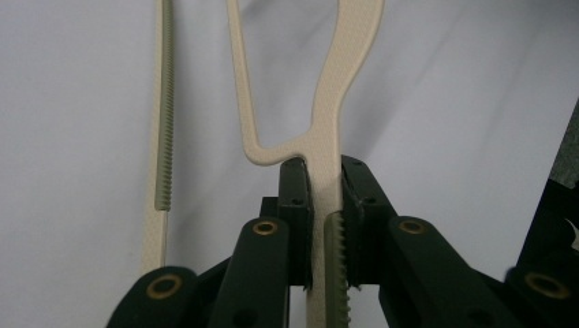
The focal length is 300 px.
farther from camera: the point at (541, 90) than the point at (501, 197)?
Answer:
Yes
Report the depth value at the point at (265, 237). Round it.
Answer:
7 centimetres
Which one is more in the foreground, the point at (122, 163) or the point at (473, 14)?
Answer:
The point at (122, 163)
How far is the point at (392, 138) from where the picture was taken? Round it.
Answer:
16 centimetres
I'd like the distance from the camera to the point at (421, 84). Round it.
Answer:
18 centimetres
